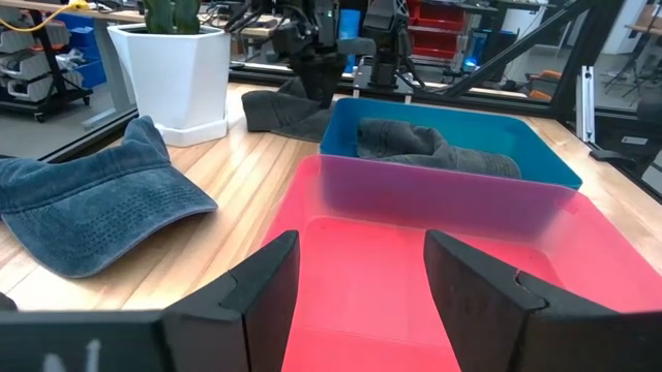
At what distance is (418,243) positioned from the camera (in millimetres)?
332

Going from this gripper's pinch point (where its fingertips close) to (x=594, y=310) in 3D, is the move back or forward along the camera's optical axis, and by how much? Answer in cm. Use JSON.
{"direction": "back", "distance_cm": 5.0}

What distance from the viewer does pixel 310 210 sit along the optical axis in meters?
0.343

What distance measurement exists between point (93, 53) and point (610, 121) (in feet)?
14.089

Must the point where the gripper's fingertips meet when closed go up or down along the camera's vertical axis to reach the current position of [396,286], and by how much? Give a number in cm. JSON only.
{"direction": "down", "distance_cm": 6.3}

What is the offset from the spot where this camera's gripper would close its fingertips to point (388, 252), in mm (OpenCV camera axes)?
(41, 41, 208)

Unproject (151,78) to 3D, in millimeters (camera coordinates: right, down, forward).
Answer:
(-231, -141, 420)

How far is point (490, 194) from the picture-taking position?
313 mm

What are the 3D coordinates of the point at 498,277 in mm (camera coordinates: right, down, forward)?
(36, 19, 72)

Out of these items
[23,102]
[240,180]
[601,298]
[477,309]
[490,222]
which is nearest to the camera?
[477,309]

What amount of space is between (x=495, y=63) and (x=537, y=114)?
0.477ft

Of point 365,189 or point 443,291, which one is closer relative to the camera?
point 443,291

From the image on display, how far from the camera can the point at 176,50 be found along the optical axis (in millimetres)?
403

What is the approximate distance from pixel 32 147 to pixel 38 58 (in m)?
0.838

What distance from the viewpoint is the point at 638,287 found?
0.733 ft

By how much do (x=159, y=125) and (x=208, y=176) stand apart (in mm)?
122

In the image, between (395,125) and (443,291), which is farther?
(395,125)

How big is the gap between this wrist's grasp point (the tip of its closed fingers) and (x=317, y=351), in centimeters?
15.4

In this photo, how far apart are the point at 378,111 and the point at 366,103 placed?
19 millimetres

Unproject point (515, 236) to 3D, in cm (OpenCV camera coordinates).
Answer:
(18.3, 4.7, 33.6)

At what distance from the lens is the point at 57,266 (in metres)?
0.267

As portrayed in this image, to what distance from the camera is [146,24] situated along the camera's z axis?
425mm

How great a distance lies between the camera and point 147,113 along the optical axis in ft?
1.489

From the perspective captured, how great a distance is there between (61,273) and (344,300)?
0.228 metres

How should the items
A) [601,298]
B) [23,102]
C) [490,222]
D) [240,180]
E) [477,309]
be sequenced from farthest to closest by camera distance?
1. [23,102]
2. [240,180]
3. [490,222]
4. [601,298]
5. [477,309]

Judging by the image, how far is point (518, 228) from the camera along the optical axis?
13.01 inches

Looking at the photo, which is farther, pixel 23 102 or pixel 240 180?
pixel 23 102
